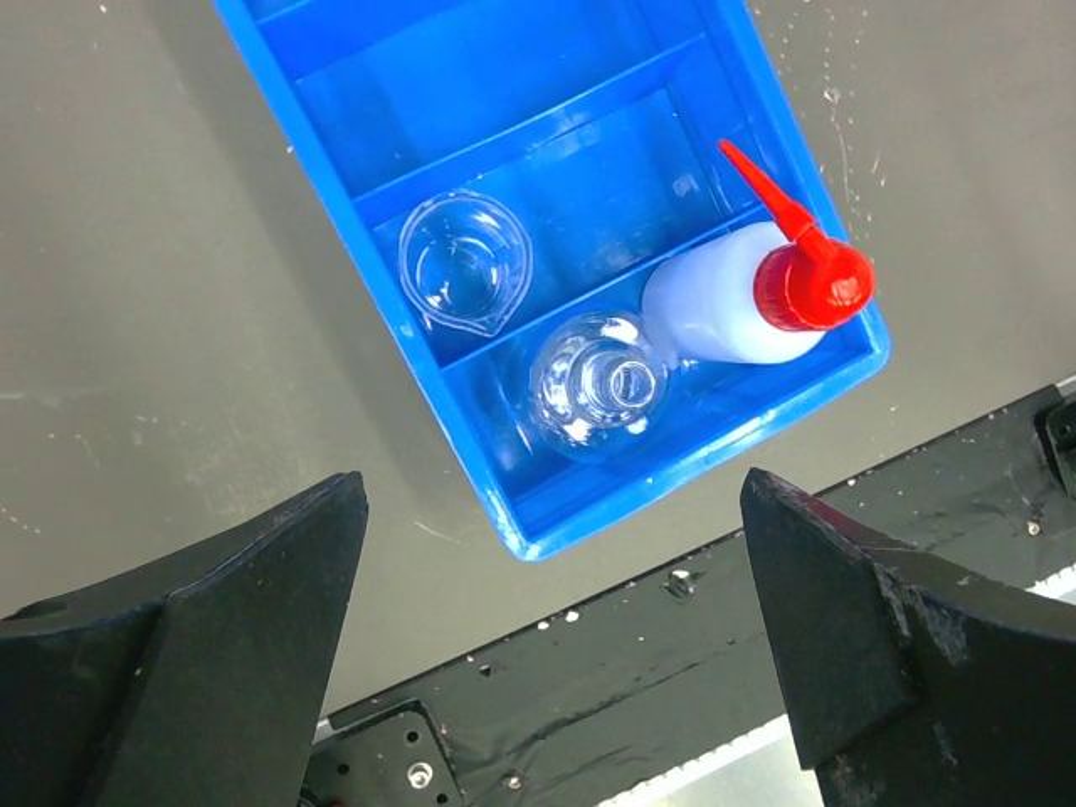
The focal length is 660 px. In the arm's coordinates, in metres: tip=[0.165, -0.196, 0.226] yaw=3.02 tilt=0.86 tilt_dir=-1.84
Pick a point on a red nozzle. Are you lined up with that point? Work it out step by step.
Red nozzle: at (812, 284)
Going straight down, the gripper lands at: (489, 431)
Error right in the picture ≈ 0.103 m
Error up in the picture ≈ 0.059 m
Picture right, in the arm's axes = (cos(yaw), sin(yaw)) = (cos(3.02), sin(3.02)) = (-0.993, 0.121)
Picture up, in the arm's axes = (-sin(yaw), cos(yaw)) = (-0.121, -0.993)
Move = error right × picture right + error up × picture up = 0.103 × (-0.993, 0.121) + 0.059 × (-0.121, -0.993) = (-0.109, -0.046) m
New position = tip + move = (0.165, -0.196) + (-0.109, -0.046) = (0.056, -0.242) m
Length of the move = √((-0.109)² + (-0.046)²) = 0.118 m
Lined up (within 0.02 m)? 0.118 ≥ 0.02, so no
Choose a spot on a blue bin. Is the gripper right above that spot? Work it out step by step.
Blue bin: at (577, 110)
Going straight down, the gripper lands at: (489, 431)
Error right in the picture ≈ 0.042 m
Error up in the picture ≈ 0.159 m
Picture right, in the arm's axes = (cos(yaw), sin(yaw)) = (cos(3.02), sin(3.02)) = (-0.993, 0.121)
Picture up, in the arm's axes = (-sin(yaw), cos(yaw)) = (-0.121, -0.993)
Move = error right × picture right + error up × picture up = 0.042 × (-0.993, 0.121) + 0.159 × (-0.121, -0.993) = (-0.061, -0.153) m
New position = tip + move = (0.165, -0.196) + (-0.061, -0.153) = (0.104, -0.349) m
Length of the move = √((-0.061)² + (-0.153)²) = 0.165 m
Lined up (within 0.02 m)? 0.165 ≥ 0.02, so no
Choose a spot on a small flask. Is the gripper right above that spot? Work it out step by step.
Small flask: at (599, 377)
Going straight down, the gripper lands at: (489, 431)
Error right in the picture ≈ 0.045 m
Error up in the picture ≈ 0.028 m
Picture right, in the arm's axes = (cos(yaw), sin(yaw)) = (cos(3.02), sin(3.02)) = (-0.993, 0.121)
Picture up, in the arm's axes = (-sin(yaw), cos(yaw)) = (-0.121, -0.993)
Move = error right × picture right + error up × picture up = 0.045 × (-0.993, 0.121) + 0.028 × (-0.121, -0.993) = (-0.048, -0.022) m
New position = tip + move = (0.165, -0.196) + (-0.048, -0.022) = (0.117, -0.218) m
Length of the move = √((-0.048)² + (-0.022)²) = 0.053 m
Lined up (within 0.02 m)? 0.053 ≥ 0.02, so no
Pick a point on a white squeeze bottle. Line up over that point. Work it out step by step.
White squeeze bottle: at (757, 295)
Going straight down, the gripper lands at: (489, 431)
Error right in the picture ≈ 0.097 m
Error up in the picture ≈ 0.059 m
Picture right, in the arm's axes = (cos(yaw), sin(yaw)) = (cos(3.02), sin(3.02)) = (-0.993, 0.121)
Picture up, in the arm's axes = (-sin(yaw), cos(yaw)) = (-0.121, -0.993)
Move = error right × picture right + error up × picture up = 0.097 × (-0.993, 0.121) + 0.059 × (-0.121, -0.993) = (-0.103, -0.047) m
New position = tip + move = (0.165, -0.196) + (-0.103, -0.047) = (0.062, -0.243) m
Length of the move = √((-0.103)² + (-0.047)²) = 0.113 m
Already lined up (within 0.02 m)? 0.113 ≥ 0.02, so no
